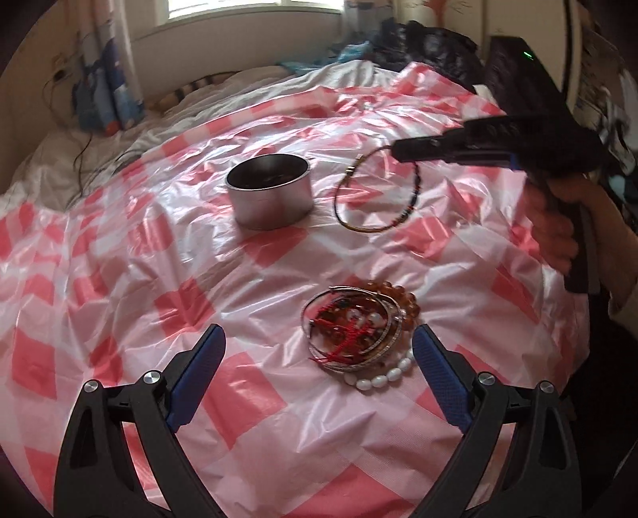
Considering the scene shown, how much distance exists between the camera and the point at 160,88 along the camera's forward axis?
66.5 centimetres

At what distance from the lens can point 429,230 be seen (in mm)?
228

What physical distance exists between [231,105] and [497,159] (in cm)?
73.6

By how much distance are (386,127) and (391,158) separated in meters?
0.12

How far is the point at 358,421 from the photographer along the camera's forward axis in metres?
0.12

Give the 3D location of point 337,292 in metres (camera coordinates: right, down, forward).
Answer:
(0.017, 0.027, 0.201)

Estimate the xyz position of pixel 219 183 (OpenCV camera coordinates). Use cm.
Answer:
(-14.6, -11.3, 33.4)

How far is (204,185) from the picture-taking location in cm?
32.8

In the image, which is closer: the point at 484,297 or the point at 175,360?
the point at 175,360

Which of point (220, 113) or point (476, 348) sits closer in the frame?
point (476, 348)

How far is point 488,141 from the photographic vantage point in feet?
0.37

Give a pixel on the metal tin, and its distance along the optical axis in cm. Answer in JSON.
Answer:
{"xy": [269, 195], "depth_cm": 23.1}

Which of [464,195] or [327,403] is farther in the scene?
[464,195]

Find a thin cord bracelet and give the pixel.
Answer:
[377, 191]

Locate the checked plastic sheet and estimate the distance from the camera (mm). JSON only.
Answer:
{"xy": [120, 279], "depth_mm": 200}

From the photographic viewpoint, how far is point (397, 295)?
188 mm

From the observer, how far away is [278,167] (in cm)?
29.4

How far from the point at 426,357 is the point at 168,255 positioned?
0.25 m

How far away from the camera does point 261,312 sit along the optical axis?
0.630ft

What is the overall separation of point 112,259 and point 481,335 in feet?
1.20
